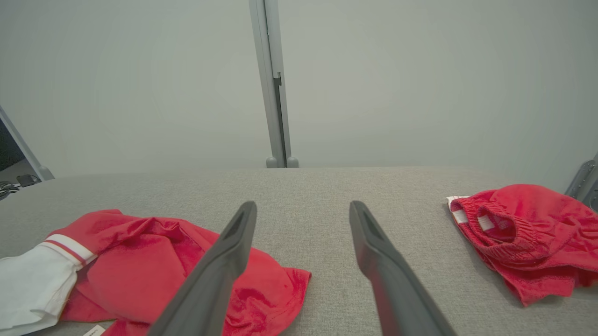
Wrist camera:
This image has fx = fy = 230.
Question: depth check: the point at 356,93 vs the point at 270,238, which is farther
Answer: The point at 356,93

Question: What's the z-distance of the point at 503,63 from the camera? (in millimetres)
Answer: About 584mm

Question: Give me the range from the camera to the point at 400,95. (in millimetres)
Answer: About 660mm

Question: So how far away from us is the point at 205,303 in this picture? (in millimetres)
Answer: About 60mm

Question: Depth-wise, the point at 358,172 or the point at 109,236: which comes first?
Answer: The point at 109,236

